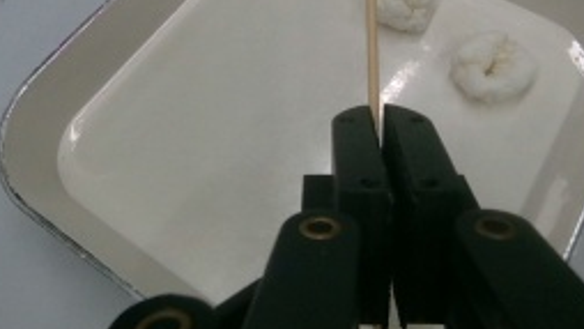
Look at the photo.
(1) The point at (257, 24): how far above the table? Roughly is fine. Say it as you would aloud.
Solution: Zero centimetres
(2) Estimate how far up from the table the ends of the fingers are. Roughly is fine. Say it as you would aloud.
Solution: Four centimetres
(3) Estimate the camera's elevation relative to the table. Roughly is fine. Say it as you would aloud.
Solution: Fourteen centimetres
